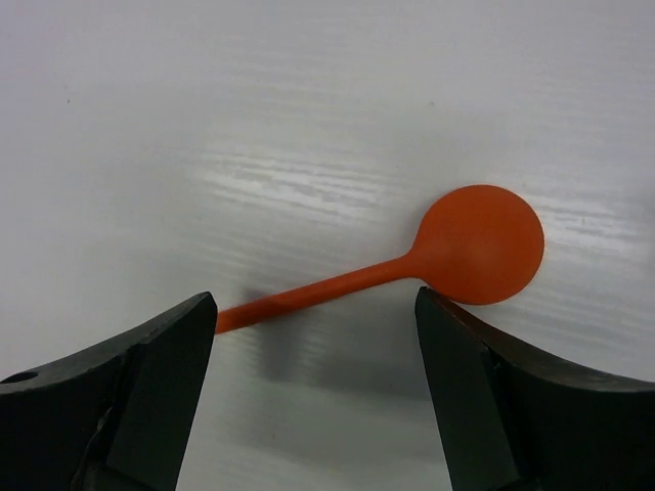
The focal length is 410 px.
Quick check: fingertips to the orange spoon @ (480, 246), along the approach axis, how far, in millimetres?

6 mm

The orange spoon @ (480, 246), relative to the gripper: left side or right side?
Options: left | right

right

